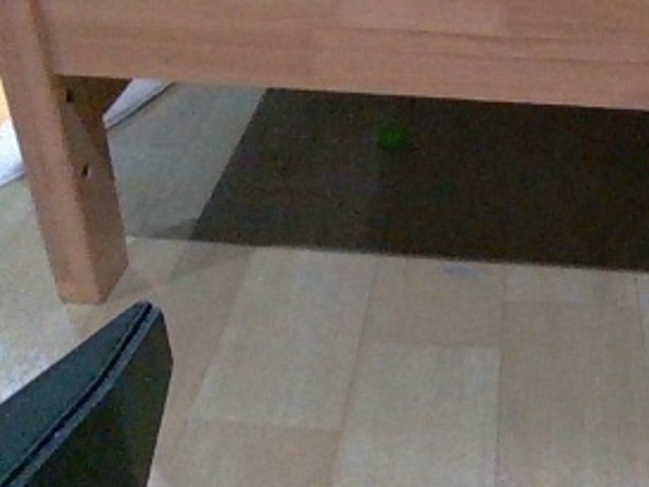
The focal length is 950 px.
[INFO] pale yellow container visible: NO.
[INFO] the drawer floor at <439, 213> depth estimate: Not in frame.
